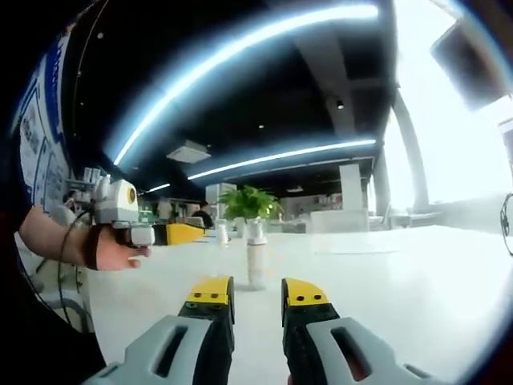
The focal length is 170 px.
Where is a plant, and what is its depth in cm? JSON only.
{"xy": [248, 202], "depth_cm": 95.7}
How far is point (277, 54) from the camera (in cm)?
161.2
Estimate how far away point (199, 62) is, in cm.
159.7
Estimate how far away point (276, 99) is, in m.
2.478
